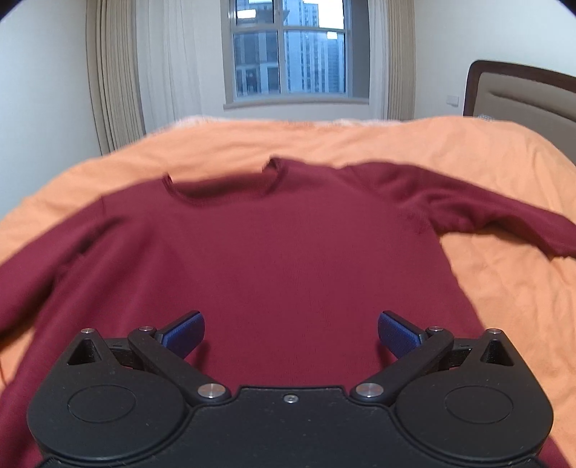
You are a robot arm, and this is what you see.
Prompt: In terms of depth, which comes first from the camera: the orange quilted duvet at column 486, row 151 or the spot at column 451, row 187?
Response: the spot at column 451, row 187

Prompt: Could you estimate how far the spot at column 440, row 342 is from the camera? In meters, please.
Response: 0.08 m

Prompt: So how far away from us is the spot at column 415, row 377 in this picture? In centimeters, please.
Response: 7 cm

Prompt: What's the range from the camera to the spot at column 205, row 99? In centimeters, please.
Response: 227 cm

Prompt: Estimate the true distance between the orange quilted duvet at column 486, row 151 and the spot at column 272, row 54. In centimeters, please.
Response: 316 cm

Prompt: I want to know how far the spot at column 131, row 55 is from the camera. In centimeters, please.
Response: 179 cm

